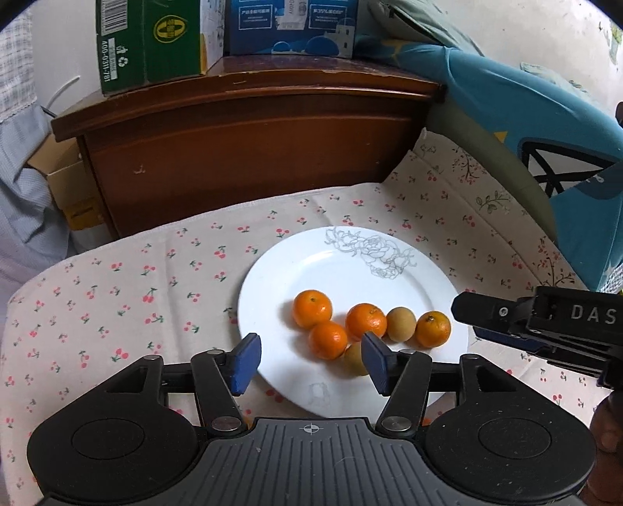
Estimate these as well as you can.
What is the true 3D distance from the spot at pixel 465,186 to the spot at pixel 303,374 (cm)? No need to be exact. My estimate is 28 cm.
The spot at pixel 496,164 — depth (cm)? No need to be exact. 27 cm from the camera.
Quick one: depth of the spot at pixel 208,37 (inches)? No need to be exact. About 9 in from the camera.
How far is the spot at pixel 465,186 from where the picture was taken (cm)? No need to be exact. Close to 31 cm.
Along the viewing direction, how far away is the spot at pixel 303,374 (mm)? Close to 203 mm.
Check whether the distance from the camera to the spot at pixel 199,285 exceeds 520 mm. Nope.
